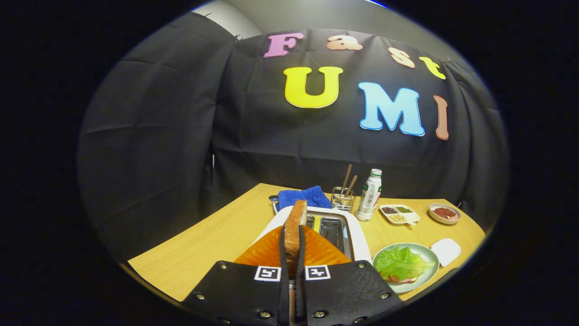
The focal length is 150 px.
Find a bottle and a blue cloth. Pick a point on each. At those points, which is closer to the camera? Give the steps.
Bottle: pixel (372, 187), depth ≈ 42.3 cm
Blue cloth: pixel (312, 195), depth ≈ 49.7 cm
Compare the depths: 42.3 < 49.7
Answer: bottle
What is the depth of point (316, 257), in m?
0.084
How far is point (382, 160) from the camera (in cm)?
62.8
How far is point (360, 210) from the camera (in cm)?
45.6
